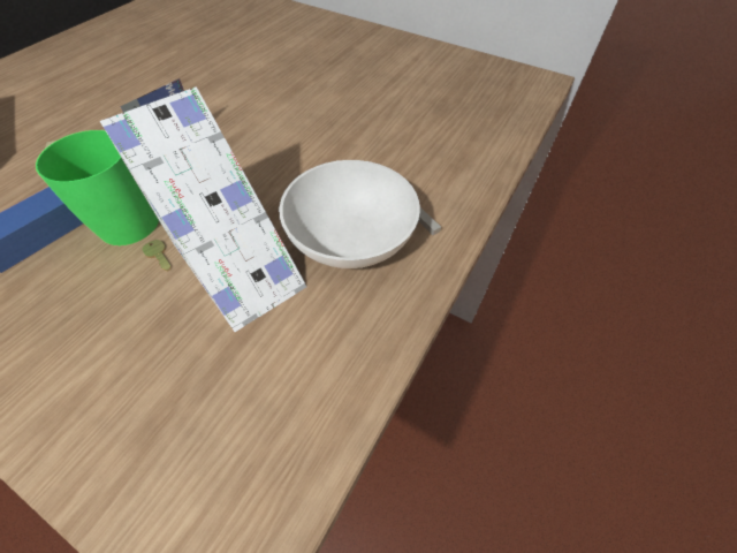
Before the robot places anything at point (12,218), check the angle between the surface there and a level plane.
0 degrees
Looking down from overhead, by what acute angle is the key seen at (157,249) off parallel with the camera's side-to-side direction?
51 degrees
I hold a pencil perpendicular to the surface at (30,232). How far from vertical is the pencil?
90 degrees
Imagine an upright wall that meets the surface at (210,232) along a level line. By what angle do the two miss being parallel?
43 degrees
